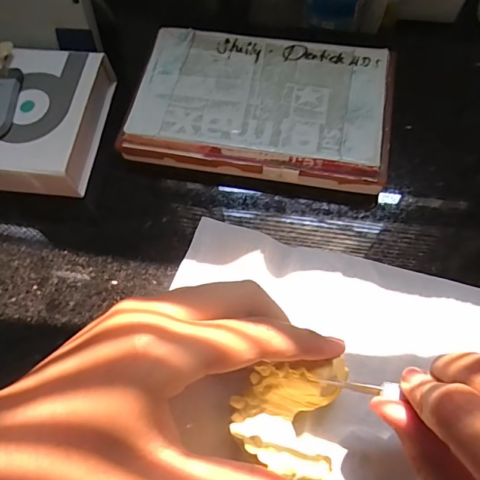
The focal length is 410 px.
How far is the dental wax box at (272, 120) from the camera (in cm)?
25.1
